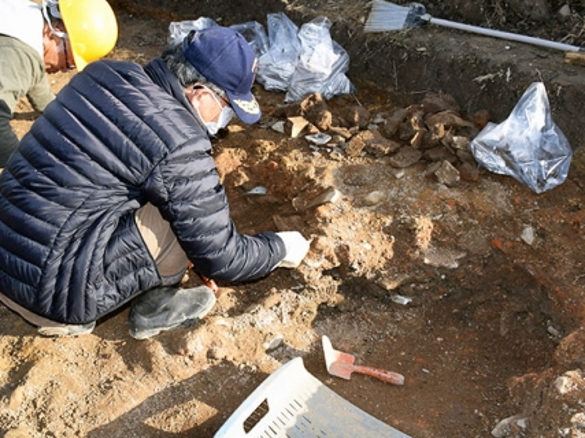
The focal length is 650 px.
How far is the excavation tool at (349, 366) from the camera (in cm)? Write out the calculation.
Opposite edges: (320, 341), (404, 384)
Real size across the line of sight ≈ 39.0 cm
Size in the image = sqrt((404 - 320)^2 + (384 - 341)^2) = 94 px
Distance = focal length * real size / size in the image = 650 * 39.0 / 94 = 269.7 cm
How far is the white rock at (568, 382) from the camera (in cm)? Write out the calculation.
Opposite edges: (554, 388), (581, 376)
Real size across the line of sight ≈ 11.0 cm
Size in the image = sqrt((581 - 554)^2 + (388 - 376)^2) = 30 px
Distance = focal length * real size / size in the image = 650 * 11.0 / 30 = 238.3 cm
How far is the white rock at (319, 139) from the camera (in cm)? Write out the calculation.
Opposite edges: (305, 138), (331, 138)
Real size across the line of sight ≈ 15.8 cm
Size in the image = 331 - 305 = 26 px
Distance = focal length * real size / size in the image = 650 * 15.8 / 26 = 395.0 cm
